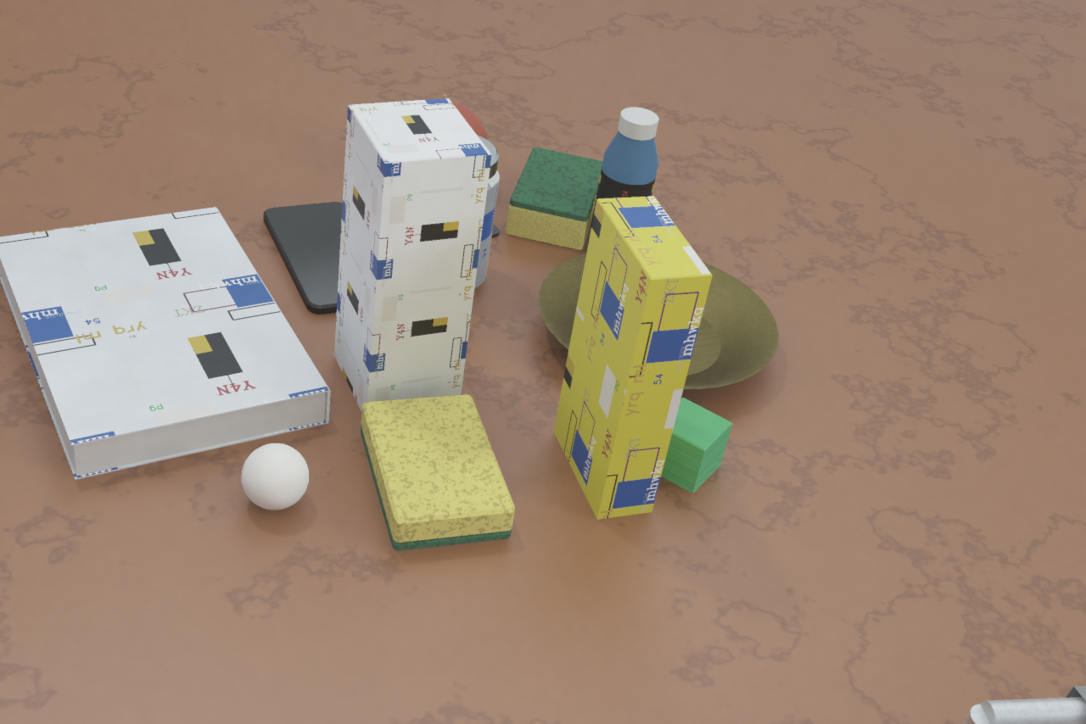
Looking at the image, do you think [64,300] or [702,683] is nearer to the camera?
[702,683]

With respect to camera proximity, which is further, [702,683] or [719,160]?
[719,160]

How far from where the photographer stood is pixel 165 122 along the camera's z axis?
3.806ft

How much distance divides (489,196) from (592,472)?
24.4 centimetres

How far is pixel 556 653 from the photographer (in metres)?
0.738

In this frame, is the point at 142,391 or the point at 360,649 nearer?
the point at 360,649

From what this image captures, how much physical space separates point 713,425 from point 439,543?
0.651ft

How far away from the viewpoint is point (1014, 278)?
1146 mm

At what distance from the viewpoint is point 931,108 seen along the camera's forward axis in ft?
4.647

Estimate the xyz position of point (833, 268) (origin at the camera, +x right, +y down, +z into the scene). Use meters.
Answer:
(0.246, -0.079, 1.118)

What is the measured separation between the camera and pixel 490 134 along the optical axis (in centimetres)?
122.7

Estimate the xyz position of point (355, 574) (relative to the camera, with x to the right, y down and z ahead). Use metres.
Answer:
(-0.108, 0.123, 0.764)

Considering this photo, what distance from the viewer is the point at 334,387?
898 millimetres

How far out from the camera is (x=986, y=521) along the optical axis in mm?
880

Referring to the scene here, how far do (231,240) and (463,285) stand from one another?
230 millimetres

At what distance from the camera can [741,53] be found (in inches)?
57.64

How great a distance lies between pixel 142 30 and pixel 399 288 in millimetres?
639
